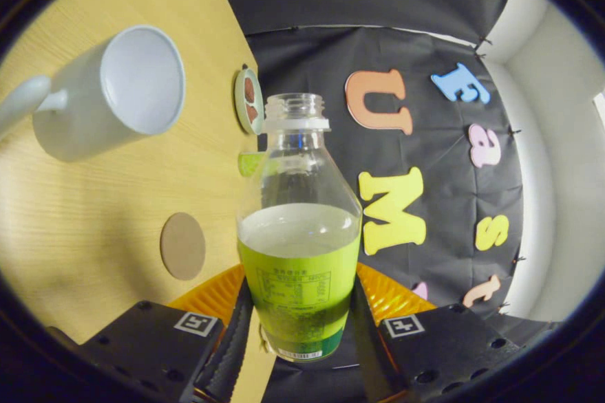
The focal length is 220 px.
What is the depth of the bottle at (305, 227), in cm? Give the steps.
True size ~ 5.8 cm
Opposite edges: (237, 227), (360, 227)
Apparent size = 360 - 237 = 123 px
Depth = focal length * true size / apparent size = 220 * 5.8 / 123 = 10.4 cm
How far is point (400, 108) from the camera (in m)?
0.838
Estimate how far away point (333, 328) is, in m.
0.106
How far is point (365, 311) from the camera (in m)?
0.085
